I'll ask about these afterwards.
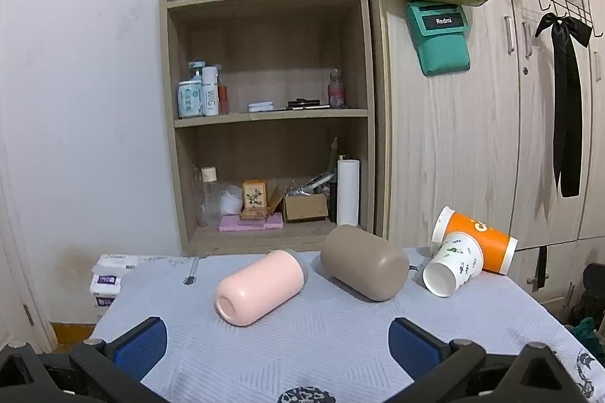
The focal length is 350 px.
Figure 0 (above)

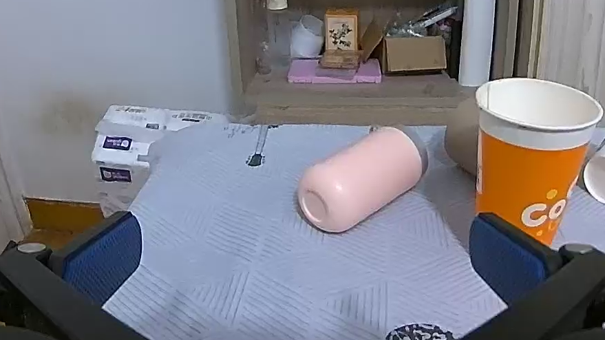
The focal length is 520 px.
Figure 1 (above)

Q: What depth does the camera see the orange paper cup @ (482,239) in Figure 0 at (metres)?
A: 0.464
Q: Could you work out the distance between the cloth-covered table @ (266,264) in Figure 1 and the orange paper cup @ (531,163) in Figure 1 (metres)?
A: 0.210
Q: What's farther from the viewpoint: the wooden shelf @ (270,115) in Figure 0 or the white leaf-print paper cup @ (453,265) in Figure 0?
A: wooden shelf
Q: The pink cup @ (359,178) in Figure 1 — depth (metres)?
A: 0.409
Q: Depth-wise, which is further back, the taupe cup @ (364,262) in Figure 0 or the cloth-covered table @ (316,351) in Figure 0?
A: taupe cup
